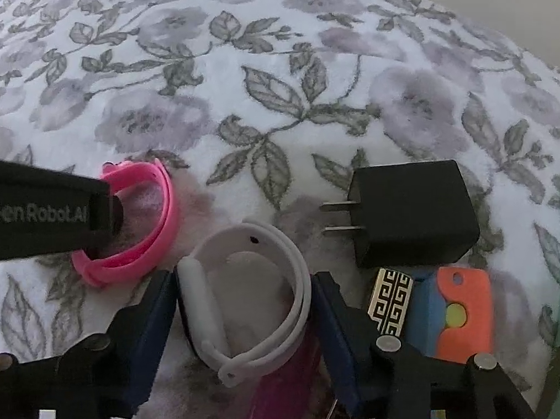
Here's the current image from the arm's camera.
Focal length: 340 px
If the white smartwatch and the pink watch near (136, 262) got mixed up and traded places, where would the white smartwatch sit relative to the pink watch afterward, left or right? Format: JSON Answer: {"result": "left"}
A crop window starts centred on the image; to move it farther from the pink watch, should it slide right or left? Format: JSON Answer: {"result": "right"}
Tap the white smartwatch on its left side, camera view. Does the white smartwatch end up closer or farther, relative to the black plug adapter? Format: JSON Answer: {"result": "closer"}
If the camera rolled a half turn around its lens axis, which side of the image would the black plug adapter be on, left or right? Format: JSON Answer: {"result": "left"}
